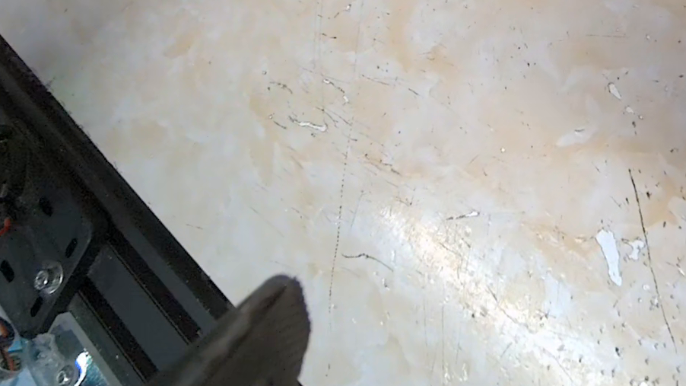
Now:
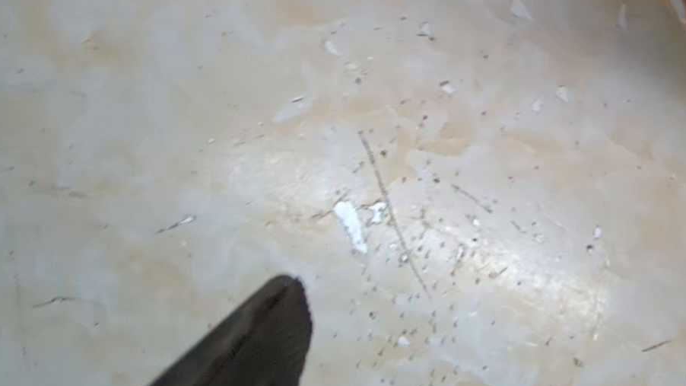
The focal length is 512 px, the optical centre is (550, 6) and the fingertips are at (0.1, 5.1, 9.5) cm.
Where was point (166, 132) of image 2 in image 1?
[470, 135]
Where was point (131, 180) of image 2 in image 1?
[437, 169]
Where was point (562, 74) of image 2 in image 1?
out of view
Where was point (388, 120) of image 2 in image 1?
[656, 164]
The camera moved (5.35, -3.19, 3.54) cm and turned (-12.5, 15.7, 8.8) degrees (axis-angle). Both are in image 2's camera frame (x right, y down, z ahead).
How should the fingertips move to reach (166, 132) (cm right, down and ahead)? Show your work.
Match in image 1: (470, 135)
Lens distortion: small
Corrected for the turn = (470, 135) rotated by (12.5, -15.7, -8.8) degrees = (335, 48)
Parallax in x = 335 - 166 = 169 px
Pixels from centre = 335 - 550 = -215 px
Depth = (focal length * move right - pixels from centre * move ahead) / parallax = (512 * 5.35 - (-215) * 3.54) / 169 = (2739.2 - (-761.1)) / 169 = 3500.3 / 169 = 20.7 cm
Right of the camera ≈ -15.5 cm
Down from the camera ≈ 4.8 cm
Offset = (right, down, depth) - fingertips = (-15.5, 4.8, 20.7) - (0.1, 5.1, 9.5) = (-15.6, -0.3, 11.2) cm
Between the fingers? no
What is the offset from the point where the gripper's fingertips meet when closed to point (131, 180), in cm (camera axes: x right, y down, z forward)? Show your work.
Match in image 1: (437, 169)
Lens distortion: small
Corrected for the turn = (437, 169) rotated by (12.5, -15.7, -8.8) degrees = (307, 89)
Parallax in x = 307 - 131 = 176 px
Pixels from centre = 307 - 550 = -243 px
Depth = (focal length * move right - pixels from centre * move ahead) / parallax = (512 * 5.35 - (-243) * 3.54) / 176 = (2739.2 - (-860.22)) / 176 = 3599.42 / 176 = 20.5 cm
Right of the camera ≈ -16.8 cm
Down from the camera ≈ 6.5 cm
Offset = (right, down, depth) - fingertips = (-16.8, 6.5, 20.5) - (0.1, 5.1, 9.5) = (-16.9, 1.4, 11.0) cm
Between the fingers? no
